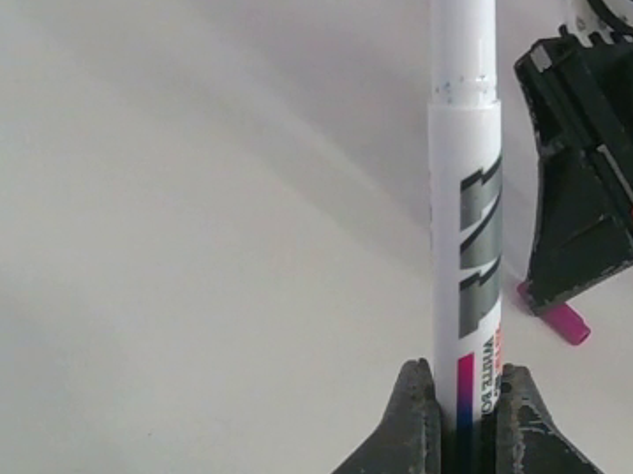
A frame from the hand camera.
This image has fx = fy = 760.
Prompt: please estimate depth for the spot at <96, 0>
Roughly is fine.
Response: Around 0.50 m.

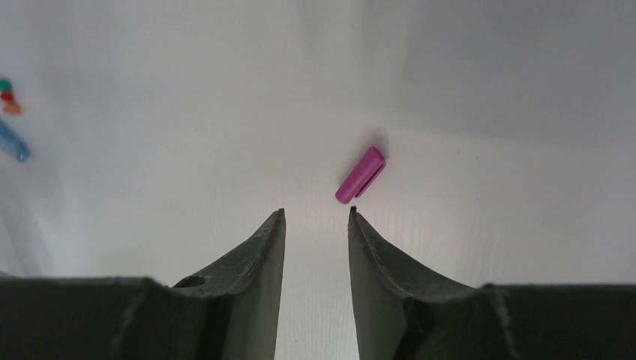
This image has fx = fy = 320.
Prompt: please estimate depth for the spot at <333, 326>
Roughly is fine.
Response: Around 0.26 m.

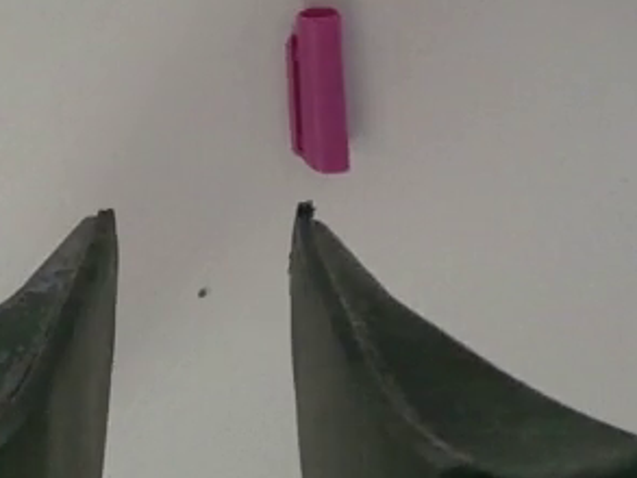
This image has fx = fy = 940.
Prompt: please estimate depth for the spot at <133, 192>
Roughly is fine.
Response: Around 0.25 m.

